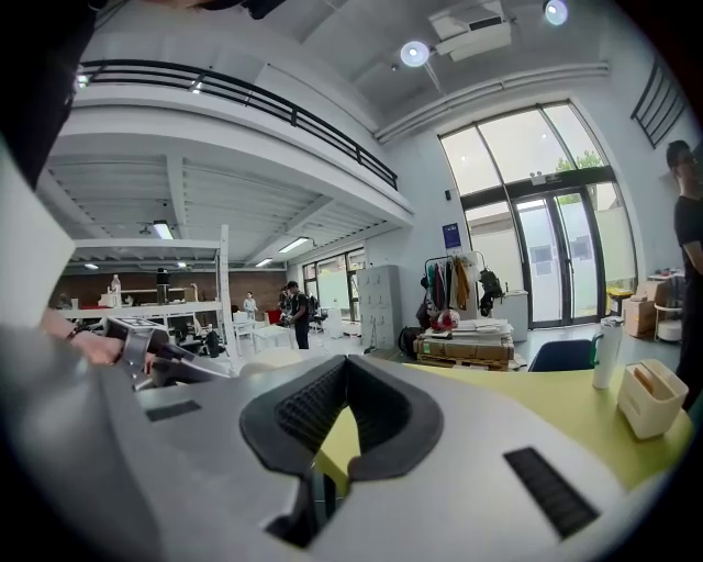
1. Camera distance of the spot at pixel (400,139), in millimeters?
Maybe 3317mm.
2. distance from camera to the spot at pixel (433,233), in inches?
Looks like 118.3in.
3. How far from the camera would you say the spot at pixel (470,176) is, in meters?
Depth: 2.593m.
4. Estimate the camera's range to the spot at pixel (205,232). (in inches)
I'd estimate 110.0in.
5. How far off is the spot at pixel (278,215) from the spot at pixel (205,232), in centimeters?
My estimate is 170.6cm.
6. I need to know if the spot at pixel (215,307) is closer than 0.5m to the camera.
No
